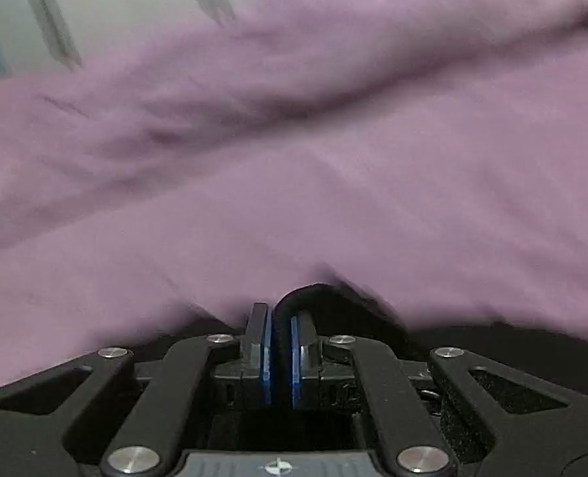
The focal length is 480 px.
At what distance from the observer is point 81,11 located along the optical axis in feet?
6.08

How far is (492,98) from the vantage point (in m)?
0.56

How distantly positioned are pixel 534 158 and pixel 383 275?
0.19 metres

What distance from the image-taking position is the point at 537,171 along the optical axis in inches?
15.97

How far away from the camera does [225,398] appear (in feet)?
0.32

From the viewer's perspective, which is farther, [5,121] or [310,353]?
[5,121]

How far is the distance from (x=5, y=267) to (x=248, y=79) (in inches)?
17.77

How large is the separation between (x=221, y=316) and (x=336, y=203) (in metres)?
0.17

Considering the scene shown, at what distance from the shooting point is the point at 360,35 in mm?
637

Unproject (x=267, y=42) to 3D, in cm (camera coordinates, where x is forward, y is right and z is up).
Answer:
(69.7, -3.9, 29.4)

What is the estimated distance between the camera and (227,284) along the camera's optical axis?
17.04 inches

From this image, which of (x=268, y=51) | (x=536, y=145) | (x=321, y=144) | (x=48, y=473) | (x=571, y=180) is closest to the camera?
(x=48, y=473)

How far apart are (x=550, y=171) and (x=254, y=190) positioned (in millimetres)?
325

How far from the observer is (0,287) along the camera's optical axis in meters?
0.58

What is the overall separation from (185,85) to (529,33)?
53.2 cm

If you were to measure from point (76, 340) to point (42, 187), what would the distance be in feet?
1.30

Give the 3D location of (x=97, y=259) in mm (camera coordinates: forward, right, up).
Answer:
(558, -236, -28)

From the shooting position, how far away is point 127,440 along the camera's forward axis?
6.2cm

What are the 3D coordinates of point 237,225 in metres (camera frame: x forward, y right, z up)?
(0.513, -0.059, 0.014)

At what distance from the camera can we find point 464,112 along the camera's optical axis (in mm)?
553

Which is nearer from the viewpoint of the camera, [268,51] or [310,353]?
[310,353]

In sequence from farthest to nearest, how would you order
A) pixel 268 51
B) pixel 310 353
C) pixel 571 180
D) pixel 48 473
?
1. pixel 268 51
2. pixel 571 180
3. pixel 310 353
4. pixel 48 473

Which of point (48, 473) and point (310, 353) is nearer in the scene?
point (48, 473)
